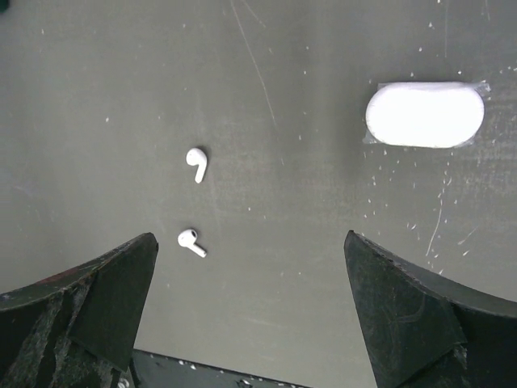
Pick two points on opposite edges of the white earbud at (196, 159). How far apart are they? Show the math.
Real size ≈ 2.5 cm
Edges: (192, 148), (203, 174)
Size in pixels = √((203 − 192)² + (174 − 148)²) = 28 px
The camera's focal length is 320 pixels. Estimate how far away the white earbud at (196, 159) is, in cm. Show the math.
Depth = focal length × real size ÷ size in pixels = 320 × 2.5 ÷ 28 = 28.6 cm
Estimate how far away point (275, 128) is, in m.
0.253
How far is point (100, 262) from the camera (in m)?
0.103
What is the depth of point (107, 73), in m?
0.296
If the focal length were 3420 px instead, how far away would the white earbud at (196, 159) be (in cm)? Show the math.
Depth = focal length × real size ÷ size in pixels = 3420 × 2.5 ÷ 28 = 305.4 cm
